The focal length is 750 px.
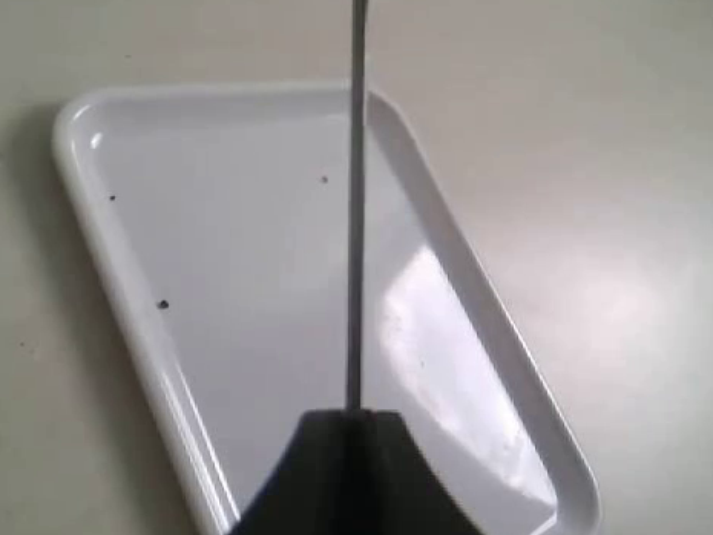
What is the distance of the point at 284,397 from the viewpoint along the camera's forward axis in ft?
0.993

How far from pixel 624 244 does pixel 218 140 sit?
289mm

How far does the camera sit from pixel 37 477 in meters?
0.242

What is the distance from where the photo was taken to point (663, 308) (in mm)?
490

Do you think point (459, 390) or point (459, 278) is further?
point (459, 278)

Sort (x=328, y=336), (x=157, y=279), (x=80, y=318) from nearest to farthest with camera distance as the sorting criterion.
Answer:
(x=80, y=318) < (x=157, y=279) < (x=328, y=336)

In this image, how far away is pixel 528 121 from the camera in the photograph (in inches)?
19.79

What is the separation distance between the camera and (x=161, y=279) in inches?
11.67

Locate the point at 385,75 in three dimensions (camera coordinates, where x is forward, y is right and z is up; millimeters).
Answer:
(439, 17, 111)

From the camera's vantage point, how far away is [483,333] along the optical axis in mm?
383

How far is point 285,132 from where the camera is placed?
370 mm

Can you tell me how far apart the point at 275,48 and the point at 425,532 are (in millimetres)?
349

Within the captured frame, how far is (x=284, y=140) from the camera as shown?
36.7 centimetres

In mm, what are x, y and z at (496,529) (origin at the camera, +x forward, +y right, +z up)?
(333, 61, -115)

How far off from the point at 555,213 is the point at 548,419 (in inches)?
5.84

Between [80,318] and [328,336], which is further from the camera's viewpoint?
[328,336]

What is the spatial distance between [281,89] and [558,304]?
0.197m

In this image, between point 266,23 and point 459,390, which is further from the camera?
point 266,23

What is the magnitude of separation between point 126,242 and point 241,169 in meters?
0.071

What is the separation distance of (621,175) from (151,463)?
401 millimetres

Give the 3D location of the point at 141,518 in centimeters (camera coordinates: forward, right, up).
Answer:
(25.3, -7.2, -8.4)

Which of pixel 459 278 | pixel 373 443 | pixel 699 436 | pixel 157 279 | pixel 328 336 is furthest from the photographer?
pixel 699 436

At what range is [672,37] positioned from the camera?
2.321ft
